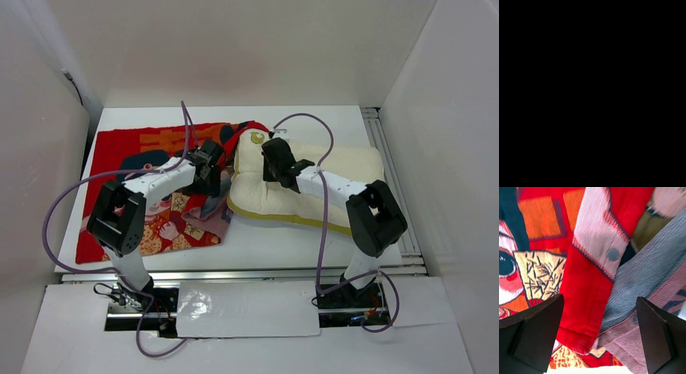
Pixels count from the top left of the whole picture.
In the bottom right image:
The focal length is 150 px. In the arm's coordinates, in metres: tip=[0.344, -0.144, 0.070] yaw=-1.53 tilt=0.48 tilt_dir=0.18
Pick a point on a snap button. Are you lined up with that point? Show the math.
Snap button: at (613, 254)
Going straight down, the gripper lands at: (602, 283)
Offset right in the image ~ 0.011 m
Offset up in the image ~ 0.034 m
Image right, in the arm's axes = (cos(yaw), sin(yaw)) = (cos(-1.53), sin(-1.53)) = (0.041, -0.999)
Image up, in the arm's axes = (-sin(yaw), cos(yaw)) = (0.999, 0.041)
Move = offset right * image right + offset up * image up = 0.011 * (0.041, -0.999) + 0.034 * (0.999, 0.041) = (0.034, -0.010) m
Target = tip + move = (0.344, -0.144) + (0.034, -0.010) = (0.378, -0.154) m
Length of the move = sqrt(0.034**2 + (-0.010)**2) = 0.035 m
Lined up (within 0.02 m)? 0.035 >= 0.02, so no
